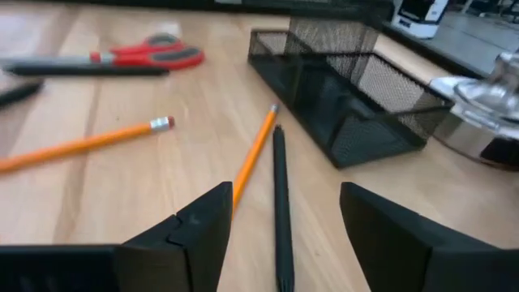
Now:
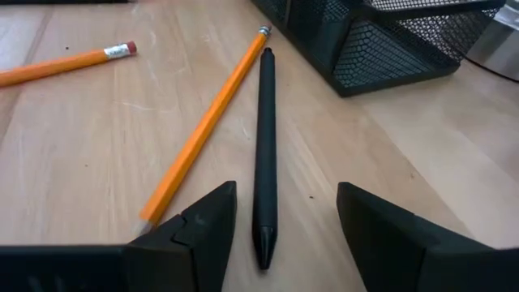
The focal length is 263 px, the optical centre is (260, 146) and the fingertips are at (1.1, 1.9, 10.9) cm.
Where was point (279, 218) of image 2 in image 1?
[296, 272]
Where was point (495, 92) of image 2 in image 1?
[453, 165]
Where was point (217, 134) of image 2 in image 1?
[243, 199]
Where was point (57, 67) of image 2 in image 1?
[114, 138]
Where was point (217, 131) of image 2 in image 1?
[243, 197]
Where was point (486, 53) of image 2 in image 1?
[446, 134]
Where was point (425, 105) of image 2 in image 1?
[401, 175]
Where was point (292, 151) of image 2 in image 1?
[301, 216]
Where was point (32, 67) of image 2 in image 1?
[95, 138]
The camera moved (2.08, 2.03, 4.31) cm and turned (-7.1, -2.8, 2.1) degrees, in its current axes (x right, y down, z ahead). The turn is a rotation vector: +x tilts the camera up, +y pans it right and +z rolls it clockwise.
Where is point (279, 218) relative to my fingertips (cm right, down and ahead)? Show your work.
Match in image 1: (296, 272)
Lens distortion: small
Corrected for the turn = (296, 272) rotated by (7.1, 2.8, -2.1) degrees = (311, 233)
Disparity in x = 311 - 279 = 32 px
Pixels from centre = 311 - 260 = 51 px
Depth = (focal length * move right - pixels from centre * move ahead) / disparity = (263 * 2.08 - 51 * 4.31) / 32 = (547.04 - 219.81) / 32 = 327.23 / 32 = 10.2 cm
Right of the camera = (x - centre x) * depth / focal length = (279 - 260) * 10.2 / 263 = 0.7 cm
Down from the camera = (y - centre y) * depth / focal length = (218 - 146) * 10.2 / 263 = 2.8 cm
From the fingertips = (right, down, depth) - fingertips = (0.7, 2.8, 10.2) - (1.1, 1.9, 10.9) = (-0.4, 0.9, -0.7) cm
Is that point where the fingertips would close? yes
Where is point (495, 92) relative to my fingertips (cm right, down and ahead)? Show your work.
Match in image 1: (453, 165)
Lens distortion: small
Corrected for the turn = (453, 165) rotated by (7.1, 2.8, -2.1) degrees = (474, 125)
Disparity in y = 125 - 92 = 33 px
Pixels from centre = 125 - 146 = -21 px
Depth = (focal length * move down - pixels from centre * move ahead) / disparity = (263 * 2.03 - (-21) * 4.31) / 33 = (533.89 - (-90.51)) / 33 = 624.4 / 33 = 18.9 cm
Right of the camera ≈ 17.1 cm
Down from the camera ≈ -3.9 cm
From the fingertips = (right, down, depth) - fingertips = (17.1, -3.9, 18.9) - (1.1, 1.9, 10.9) = (16.0, -5.8, 8.0) cm
Is that point where the fingertips would close? no
